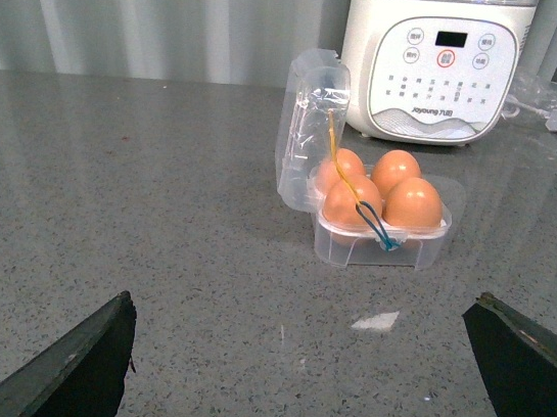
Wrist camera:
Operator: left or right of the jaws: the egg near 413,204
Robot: right
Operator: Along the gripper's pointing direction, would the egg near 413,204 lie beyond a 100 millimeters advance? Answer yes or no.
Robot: Yes
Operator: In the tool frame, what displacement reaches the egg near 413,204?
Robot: Right 96 millimeters, down 63 millimeters, forward 176 millimeters
